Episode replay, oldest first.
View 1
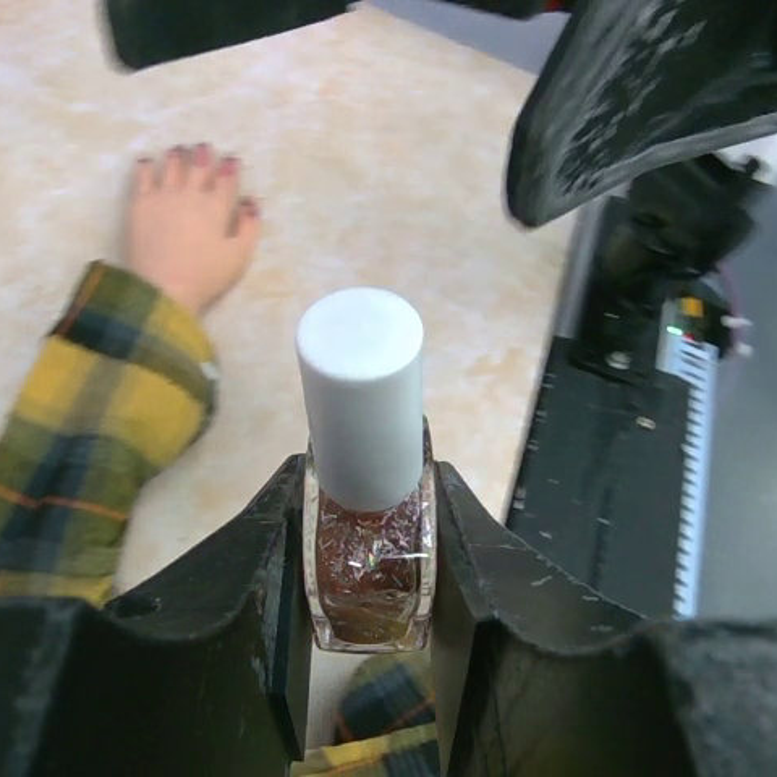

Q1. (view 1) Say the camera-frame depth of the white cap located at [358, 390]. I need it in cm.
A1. 8.1 cm

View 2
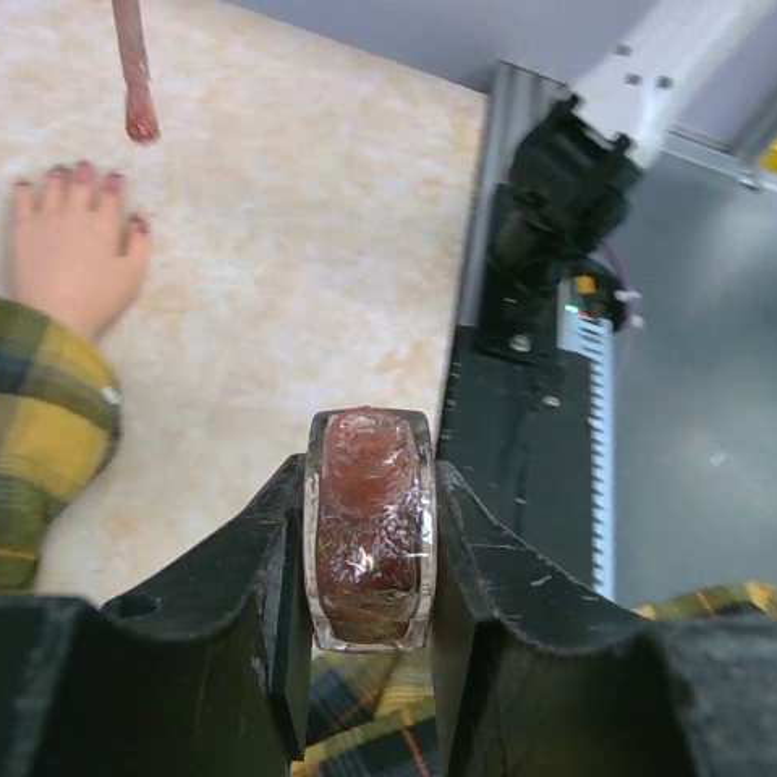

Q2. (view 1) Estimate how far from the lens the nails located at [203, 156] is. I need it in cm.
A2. 52.0 cm

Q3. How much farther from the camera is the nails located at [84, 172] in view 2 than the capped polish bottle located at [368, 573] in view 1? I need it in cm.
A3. 40.1 cm

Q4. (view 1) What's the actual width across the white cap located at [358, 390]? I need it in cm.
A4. 1.5 cm

